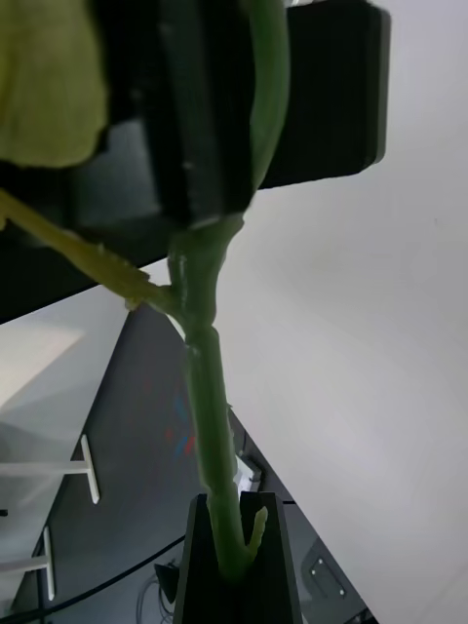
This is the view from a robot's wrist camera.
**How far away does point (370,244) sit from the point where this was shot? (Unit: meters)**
0.367 m

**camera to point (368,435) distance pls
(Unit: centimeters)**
33.3 cm

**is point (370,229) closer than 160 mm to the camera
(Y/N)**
N

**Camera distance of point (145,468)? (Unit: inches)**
83.9 in

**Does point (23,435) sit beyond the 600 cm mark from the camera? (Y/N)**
N

